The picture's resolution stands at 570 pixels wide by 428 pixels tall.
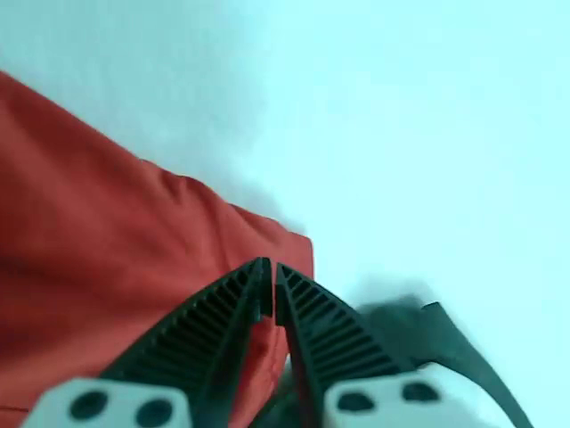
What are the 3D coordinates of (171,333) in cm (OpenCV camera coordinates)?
(-2.9, 2.8, 9.4)

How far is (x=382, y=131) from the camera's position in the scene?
179 millimetres

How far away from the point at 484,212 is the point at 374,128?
0.07 meters

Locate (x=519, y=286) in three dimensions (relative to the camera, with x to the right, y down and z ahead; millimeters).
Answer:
(120, 38, 213)

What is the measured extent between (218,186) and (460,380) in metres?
0.13

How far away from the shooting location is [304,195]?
17.7 centimetres

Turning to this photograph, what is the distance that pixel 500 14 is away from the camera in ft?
0.60

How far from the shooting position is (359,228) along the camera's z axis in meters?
0.19

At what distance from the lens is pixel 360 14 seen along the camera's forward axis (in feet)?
0.55

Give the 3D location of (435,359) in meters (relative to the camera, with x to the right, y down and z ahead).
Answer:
(0.061, 0.062, 0.173)

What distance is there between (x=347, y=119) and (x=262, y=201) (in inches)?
2.04

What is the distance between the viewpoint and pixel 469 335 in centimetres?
21.1

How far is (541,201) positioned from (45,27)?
232mm

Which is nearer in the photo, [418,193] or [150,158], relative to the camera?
[150,158]

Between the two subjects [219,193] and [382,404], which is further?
[219,193]

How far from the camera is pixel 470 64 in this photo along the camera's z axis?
0.18 m

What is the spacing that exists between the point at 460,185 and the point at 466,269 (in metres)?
0.04

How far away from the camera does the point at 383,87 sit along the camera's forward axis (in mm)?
176

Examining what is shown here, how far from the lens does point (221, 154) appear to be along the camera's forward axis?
165 mm

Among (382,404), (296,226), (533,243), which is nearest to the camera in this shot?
(382,404)

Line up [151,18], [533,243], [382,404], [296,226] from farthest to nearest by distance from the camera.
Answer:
[533,243], [296,226], [151,18], [382,404]

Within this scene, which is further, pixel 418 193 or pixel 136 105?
pixel 418 193

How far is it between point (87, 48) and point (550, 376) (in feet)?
0.93
